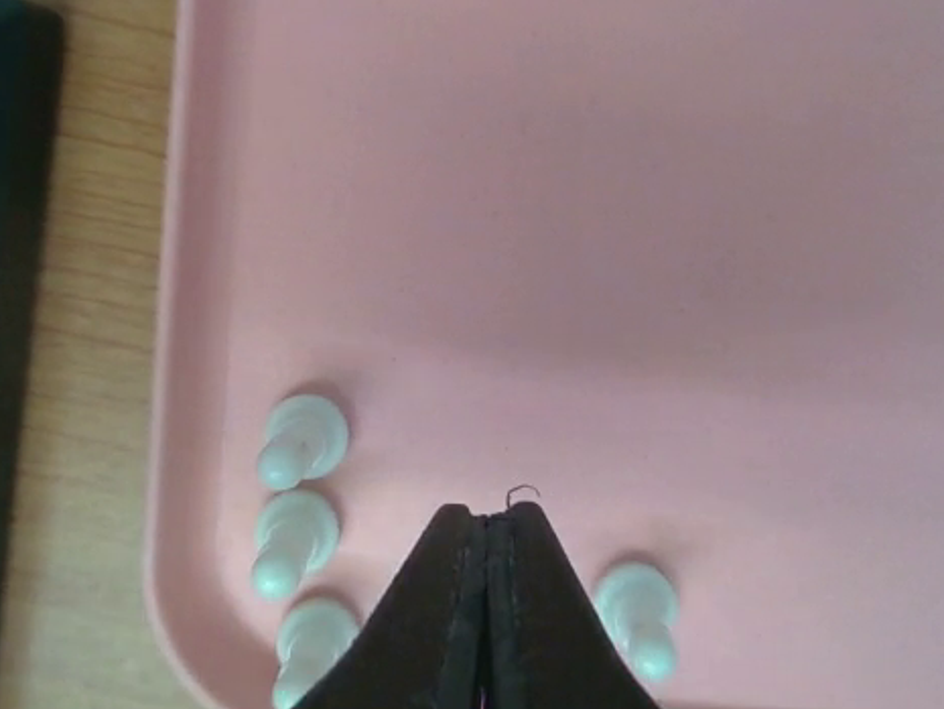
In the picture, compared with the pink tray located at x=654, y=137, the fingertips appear lower.
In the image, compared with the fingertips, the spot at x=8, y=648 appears lower.
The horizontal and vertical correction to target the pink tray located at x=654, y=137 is 2.9 centimetres right and 2.9 centimetres up.
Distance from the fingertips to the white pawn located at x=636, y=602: 7.1 centimetres.
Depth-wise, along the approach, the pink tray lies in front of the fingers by 7.4 centimetres.
